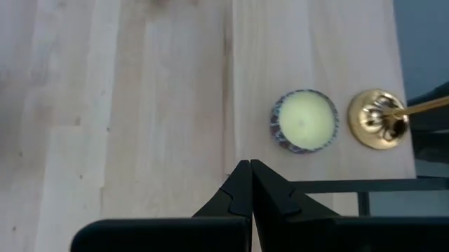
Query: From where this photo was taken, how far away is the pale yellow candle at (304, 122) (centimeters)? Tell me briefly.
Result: About 21.0 cm.
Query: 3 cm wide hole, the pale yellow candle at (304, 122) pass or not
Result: no
